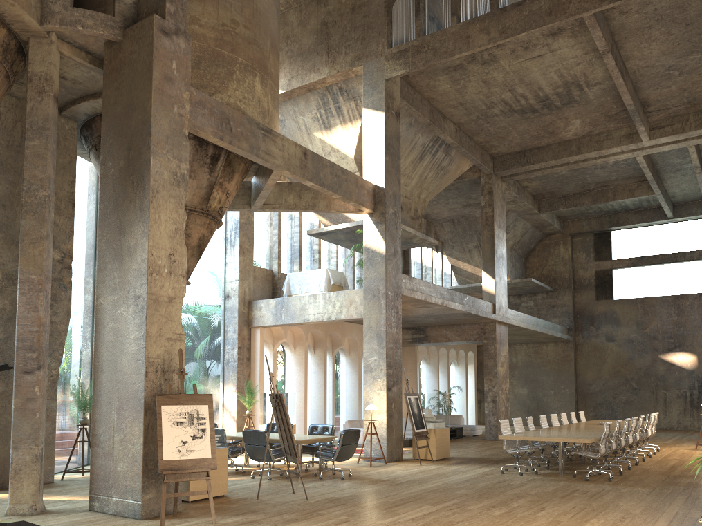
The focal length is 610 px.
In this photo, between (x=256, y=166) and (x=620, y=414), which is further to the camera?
(x=620, y=414)

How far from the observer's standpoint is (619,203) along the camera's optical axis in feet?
84.5

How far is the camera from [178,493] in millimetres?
6844

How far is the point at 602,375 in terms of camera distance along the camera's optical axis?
26.4 metres

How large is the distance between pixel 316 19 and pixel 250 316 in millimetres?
7789

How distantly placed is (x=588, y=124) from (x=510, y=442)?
431 inches

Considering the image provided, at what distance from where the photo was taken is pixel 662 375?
25084 mm

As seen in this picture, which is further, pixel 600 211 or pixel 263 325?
pixel 600 211

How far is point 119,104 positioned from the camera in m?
8.56

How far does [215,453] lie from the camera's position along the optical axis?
723cm

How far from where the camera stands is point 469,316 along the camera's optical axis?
18.5 m

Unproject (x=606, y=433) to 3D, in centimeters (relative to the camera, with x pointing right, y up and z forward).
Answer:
(459, -303, 1060)

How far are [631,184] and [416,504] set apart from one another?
19.1 m

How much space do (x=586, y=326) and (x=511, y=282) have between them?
4.55 m

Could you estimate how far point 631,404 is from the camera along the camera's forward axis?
2552 centimetres

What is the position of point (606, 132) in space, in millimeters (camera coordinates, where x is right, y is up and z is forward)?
(7683, 3877, 18949)

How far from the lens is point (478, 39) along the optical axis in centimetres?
1356

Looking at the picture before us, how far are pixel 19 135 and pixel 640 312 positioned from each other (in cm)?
2422

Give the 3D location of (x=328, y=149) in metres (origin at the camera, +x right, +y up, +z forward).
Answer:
(-0.60, 3.04, 17.08)

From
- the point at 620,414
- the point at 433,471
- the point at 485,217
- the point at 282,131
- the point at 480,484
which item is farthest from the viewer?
the point at 620,414

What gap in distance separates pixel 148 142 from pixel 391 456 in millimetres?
8473

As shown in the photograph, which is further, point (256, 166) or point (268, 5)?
point (256, 166)

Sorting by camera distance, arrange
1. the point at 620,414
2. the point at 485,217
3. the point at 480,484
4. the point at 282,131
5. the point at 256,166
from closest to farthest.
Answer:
the point at 480,484 < the point at 256,166 < the point at 282,131 < the point at 485,217 < the point at 620,414
